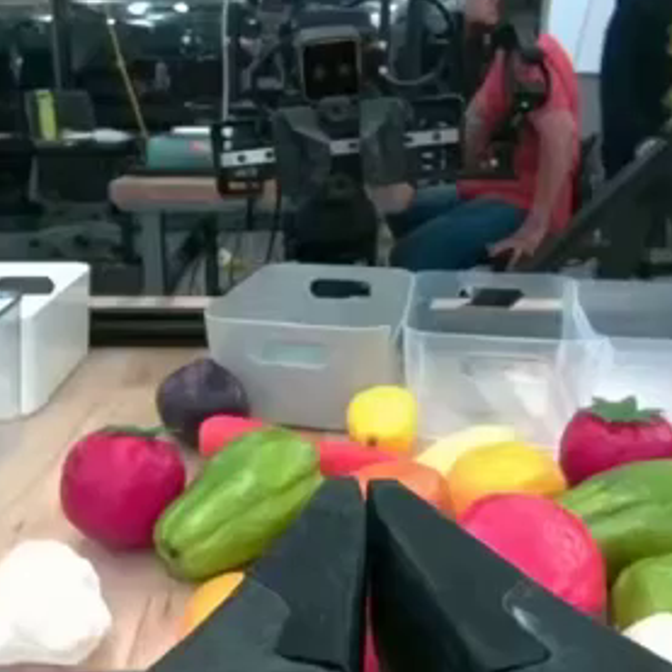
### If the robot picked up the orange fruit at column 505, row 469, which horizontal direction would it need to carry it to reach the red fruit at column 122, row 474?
left

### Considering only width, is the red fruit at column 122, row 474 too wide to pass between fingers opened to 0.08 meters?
No

